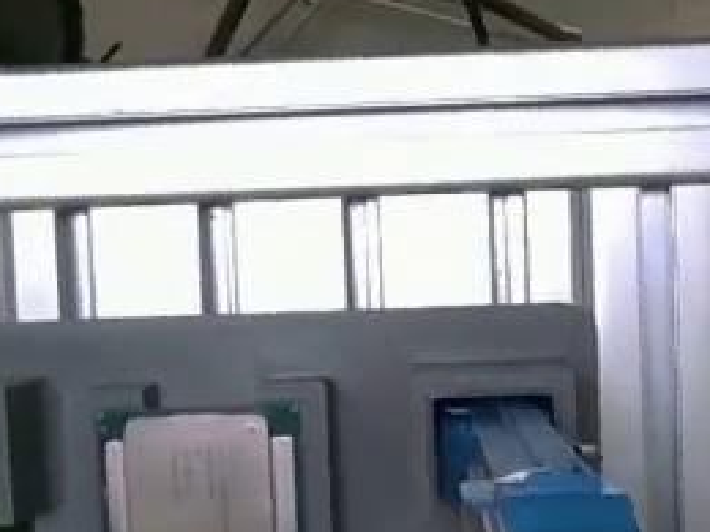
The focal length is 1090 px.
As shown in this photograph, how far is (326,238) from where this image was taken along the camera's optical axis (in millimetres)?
291

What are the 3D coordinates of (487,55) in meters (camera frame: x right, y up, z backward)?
(0.036, 0.056, -0.291)

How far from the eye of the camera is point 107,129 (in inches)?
11.80

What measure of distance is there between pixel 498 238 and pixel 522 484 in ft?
0.39

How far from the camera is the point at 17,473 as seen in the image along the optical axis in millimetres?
276

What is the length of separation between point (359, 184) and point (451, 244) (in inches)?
1.15

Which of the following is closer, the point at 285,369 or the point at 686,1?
the point at 285,369

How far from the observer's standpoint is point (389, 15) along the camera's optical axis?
3.508 ft

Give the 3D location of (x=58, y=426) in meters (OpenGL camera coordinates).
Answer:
(-0.077, -0.042, -0.287)

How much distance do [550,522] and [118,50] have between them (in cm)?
105.8

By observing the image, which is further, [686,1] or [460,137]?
[686,1]

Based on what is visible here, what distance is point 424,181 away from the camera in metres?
0.29

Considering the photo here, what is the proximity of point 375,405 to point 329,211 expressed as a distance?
54 mm

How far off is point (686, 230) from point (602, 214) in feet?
0.08

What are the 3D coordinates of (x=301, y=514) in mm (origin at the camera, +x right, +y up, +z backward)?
(-13, -63, -273)

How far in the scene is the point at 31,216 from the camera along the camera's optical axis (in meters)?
0.30

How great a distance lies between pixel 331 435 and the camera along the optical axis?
274 mm

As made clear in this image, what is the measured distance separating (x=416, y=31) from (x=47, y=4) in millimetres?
367

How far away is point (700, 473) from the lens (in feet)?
0.92

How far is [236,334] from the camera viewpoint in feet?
0.93
